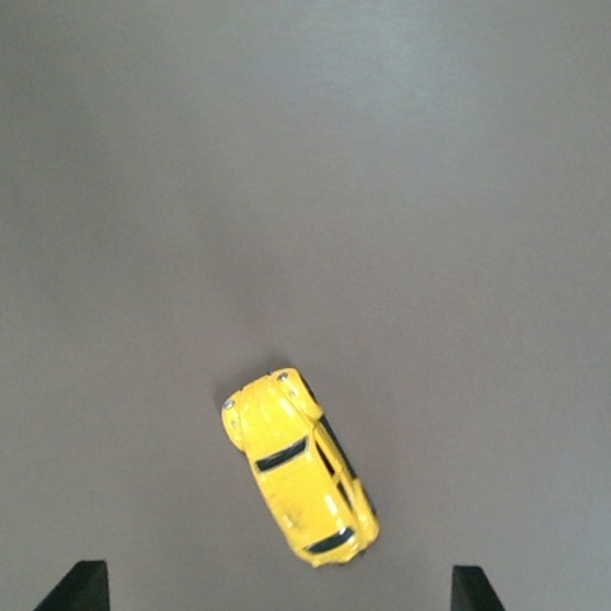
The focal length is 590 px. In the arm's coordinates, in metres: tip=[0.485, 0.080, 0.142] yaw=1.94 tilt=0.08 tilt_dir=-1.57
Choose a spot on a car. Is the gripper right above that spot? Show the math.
Car: at (302, 488)
Spot straight below the gripper: (315, 471)
Offset right in the picture ≈ -0.005 m
Offset up in the picture ≈ -0.008 m
Picture right, in the arm's axes = (cos(yaw), sin(yaw)) = (cos(1.94), sin(1.94)) = (-0.361, 0.933)
Picture up, in the arm's axes = (-sin(yaw), cos(yaw)) = (-0.933, -0.361)
Move = offset right * picture right + offset up * picture up = -0.005 * (-0.361, 0.933) + (-0.008) * (-0.933, -0.361) = (0.009, -0.002) m
Target = tip + move = (0.485, 0.080) + (0.009, -0.002) = (0.494, 0.078) m
Distance to move = sqrt(0.009^2 + (-0.002)^2) = 0.009 m
Lined up (within 0.02 m)? 0.009 < 0.02, so yes
